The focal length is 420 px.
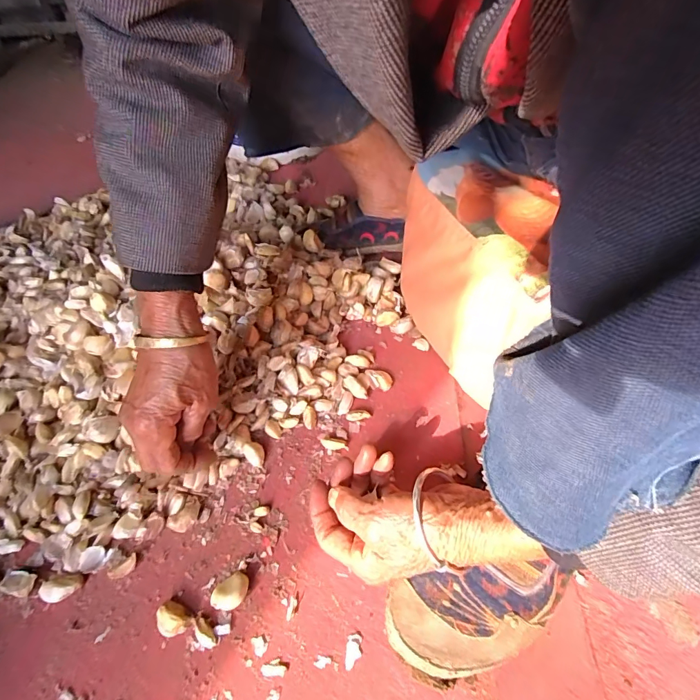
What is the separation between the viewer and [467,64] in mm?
199

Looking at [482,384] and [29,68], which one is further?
[29,68]

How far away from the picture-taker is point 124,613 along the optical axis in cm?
32.6

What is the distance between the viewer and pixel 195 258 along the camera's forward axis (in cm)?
31.0

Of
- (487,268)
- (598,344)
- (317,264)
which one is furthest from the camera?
(317,264)

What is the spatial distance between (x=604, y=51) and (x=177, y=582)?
0.400m

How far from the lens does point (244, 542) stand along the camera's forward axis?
0.353 m

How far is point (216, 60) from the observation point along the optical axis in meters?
0.284

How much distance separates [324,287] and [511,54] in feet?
1.131

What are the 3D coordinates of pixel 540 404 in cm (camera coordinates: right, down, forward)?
(6.1, 1.7, 13.5)

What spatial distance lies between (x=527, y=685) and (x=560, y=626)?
0.045 m

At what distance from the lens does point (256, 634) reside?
30.9 centimetres

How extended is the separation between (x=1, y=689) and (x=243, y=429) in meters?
0.246

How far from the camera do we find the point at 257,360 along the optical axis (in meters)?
0.448

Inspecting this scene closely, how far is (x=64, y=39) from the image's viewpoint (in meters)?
1.394

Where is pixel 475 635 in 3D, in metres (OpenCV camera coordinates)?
(0.080, 0.181, 0.269)

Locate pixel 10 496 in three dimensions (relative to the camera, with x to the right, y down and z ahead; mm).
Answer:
(-310, 134, 386)

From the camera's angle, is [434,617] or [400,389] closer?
[434,617]

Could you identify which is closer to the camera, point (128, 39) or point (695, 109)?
point (695, 109)

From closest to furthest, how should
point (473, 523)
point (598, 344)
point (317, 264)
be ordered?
1. point (598, 344)
2. point (473, 523)
3. point (317, 264)

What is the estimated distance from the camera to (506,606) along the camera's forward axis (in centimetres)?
27.8

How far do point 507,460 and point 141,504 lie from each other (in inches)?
12.73

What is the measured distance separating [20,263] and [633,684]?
2.600ft
